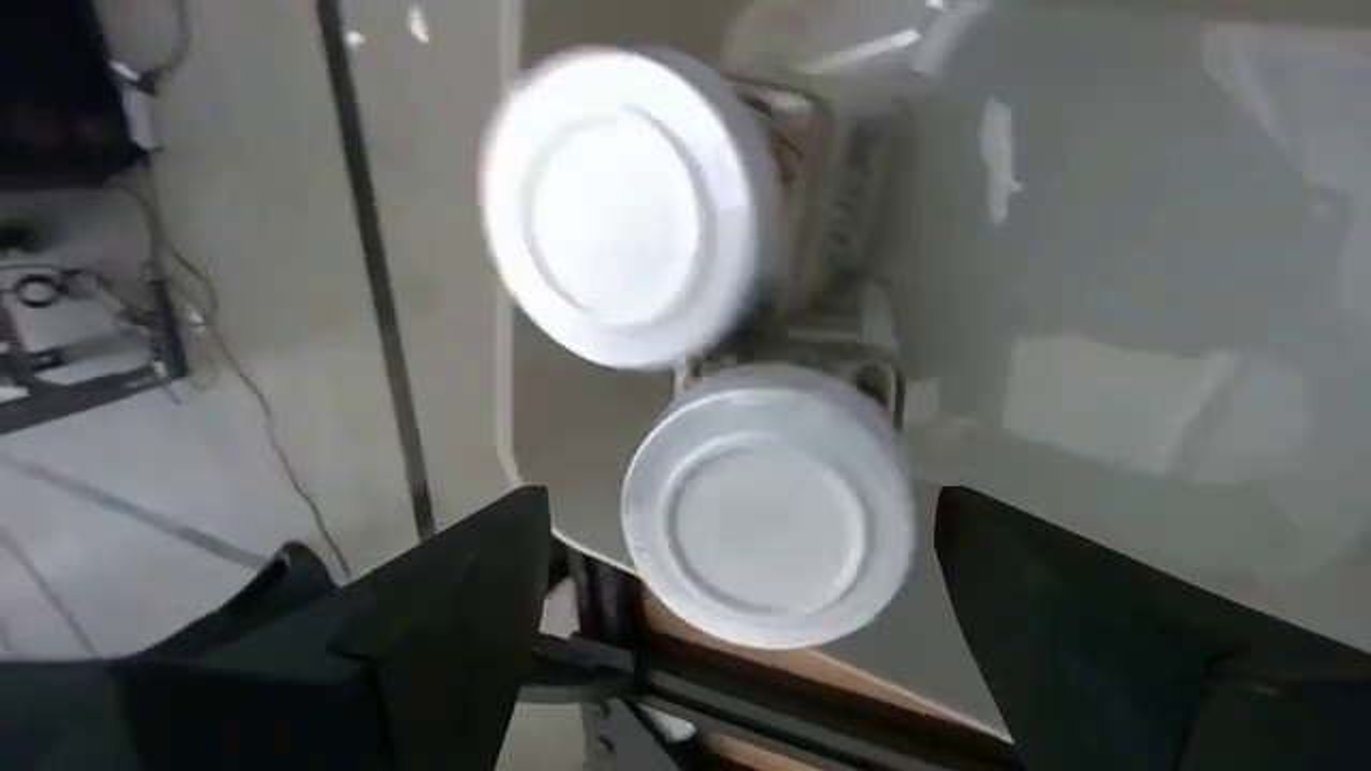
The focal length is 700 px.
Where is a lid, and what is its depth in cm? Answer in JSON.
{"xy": [767, 500], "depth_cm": 9.2}
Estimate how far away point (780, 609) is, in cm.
9.6
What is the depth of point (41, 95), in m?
1.527
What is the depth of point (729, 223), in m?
0.088
